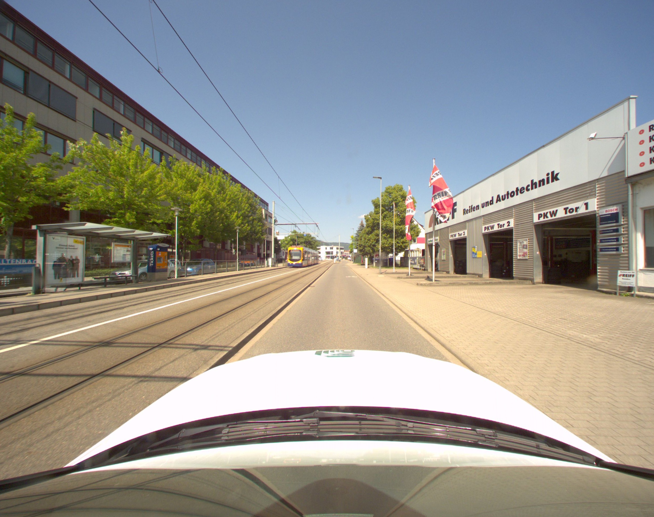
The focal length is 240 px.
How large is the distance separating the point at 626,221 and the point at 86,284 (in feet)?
66.5

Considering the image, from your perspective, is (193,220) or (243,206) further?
(243,206)

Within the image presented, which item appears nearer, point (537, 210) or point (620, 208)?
point (620, 208)

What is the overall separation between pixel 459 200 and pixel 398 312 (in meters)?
17.1

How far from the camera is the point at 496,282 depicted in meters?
12.7

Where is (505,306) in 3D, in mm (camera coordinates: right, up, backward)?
(4965, -1386, -6991)

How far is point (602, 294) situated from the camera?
8.13m

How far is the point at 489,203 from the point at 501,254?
15.1 meters

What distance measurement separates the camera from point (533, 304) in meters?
7.17

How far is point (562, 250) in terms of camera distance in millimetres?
21096

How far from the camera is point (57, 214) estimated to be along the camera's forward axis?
65.6 feet

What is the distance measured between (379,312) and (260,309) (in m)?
3.29

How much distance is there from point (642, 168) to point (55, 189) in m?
23.5

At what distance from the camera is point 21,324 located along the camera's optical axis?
510 cm

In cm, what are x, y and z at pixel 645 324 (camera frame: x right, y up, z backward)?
(622, -132, -484)

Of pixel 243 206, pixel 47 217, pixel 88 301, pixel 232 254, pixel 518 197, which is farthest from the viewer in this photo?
pixel 232 254

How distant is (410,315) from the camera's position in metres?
6.21

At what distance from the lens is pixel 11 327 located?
4.92 m

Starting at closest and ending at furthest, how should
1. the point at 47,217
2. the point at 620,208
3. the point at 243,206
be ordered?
the point at 620,208
the point at 47,217
the point at 243,206

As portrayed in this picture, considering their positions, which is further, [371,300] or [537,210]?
[537,210]

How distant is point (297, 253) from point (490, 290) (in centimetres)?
3034

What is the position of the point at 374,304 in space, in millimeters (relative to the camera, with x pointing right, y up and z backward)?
(1371, -1505, -7833)

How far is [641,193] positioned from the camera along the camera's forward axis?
813 centimetres
